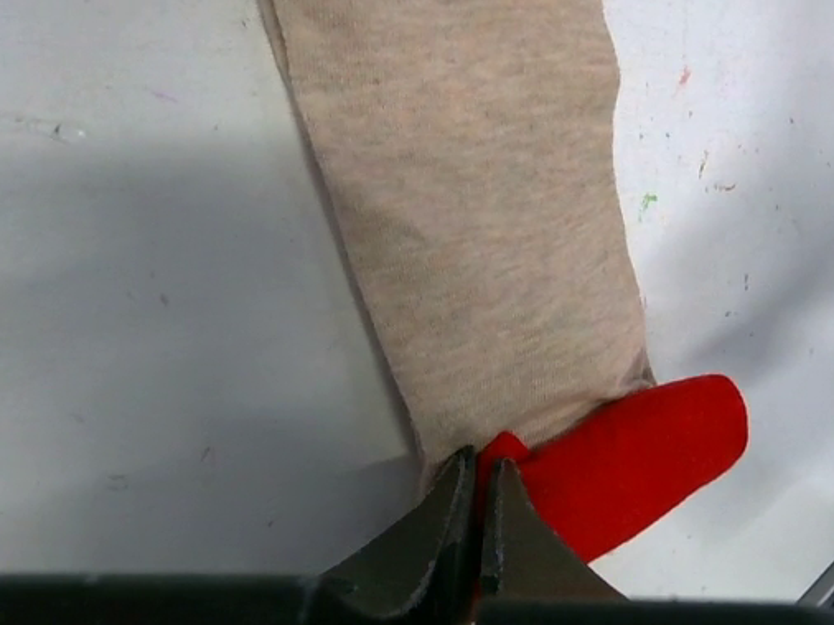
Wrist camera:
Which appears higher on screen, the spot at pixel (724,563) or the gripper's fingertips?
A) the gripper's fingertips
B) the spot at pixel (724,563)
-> A) the gripper's fingertips
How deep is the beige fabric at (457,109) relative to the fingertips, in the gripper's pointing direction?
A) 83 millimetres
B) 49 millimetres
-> B) 49 millimetres
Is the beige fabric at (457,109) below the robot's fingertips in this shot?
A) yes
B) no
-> B) no
